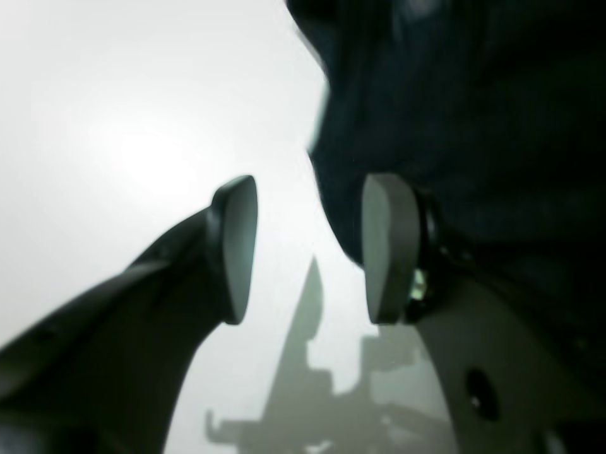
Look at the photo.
Farther one, the surface at [178, 185] or the surface at [513, 122]?
The surface at [178, 185]
Which is nearer to the camera, would you say: the surface at [350, 434] or the surface at [393, 188]?
The surface at [393, 188]
please estimate depth for the surface at [208, 139]
22.3 centimetres
Give the depth of the surface at [298, 188] relative to the camera.
20.5 centimetres
